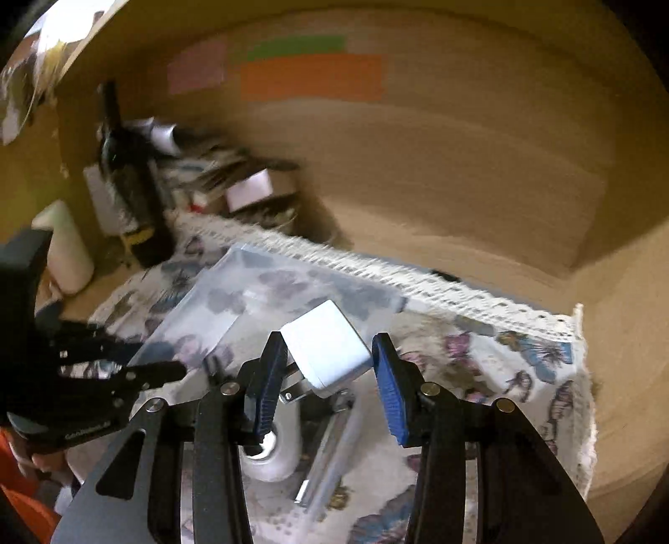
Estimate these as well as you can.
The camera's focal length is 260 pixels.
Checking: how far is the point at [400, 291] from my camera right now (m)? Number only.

0.29

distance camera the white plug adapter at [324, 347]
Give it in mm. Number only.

109

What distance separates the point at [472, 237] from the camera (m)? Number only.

0.31

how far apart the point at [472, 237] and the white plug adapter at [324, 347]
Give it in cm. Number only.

29

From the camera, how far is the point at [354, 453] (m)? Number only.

0.17

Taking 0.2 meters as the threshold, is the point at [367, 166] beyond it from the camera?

yes

